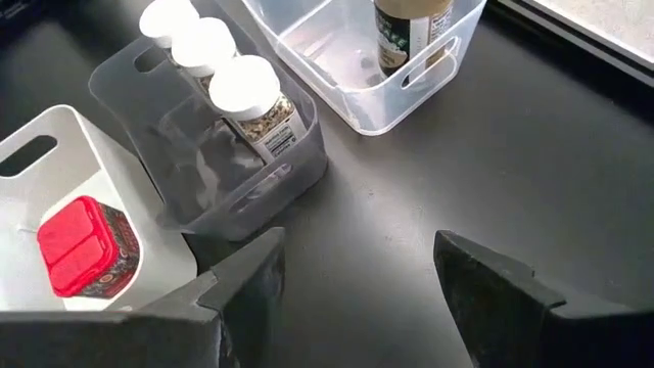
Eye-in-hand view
In the camera image, if the gripper moves a little to the right, is it moving toward or away from the red square-topped spice jar at x=85, y=236?
=> away from
If this image were rotated a full 360 degrees, on which side of the red square-topped spice jar at x=85, y=236 would the white-topped spice jar at x=248, y=98 be, right or left?
=> right
Printing this photo line by line beginning at the top, would the red square-topped spice jar at x=85, y=236 start printing later than the white-topped spice jar at x=248, y=98?
=> yes
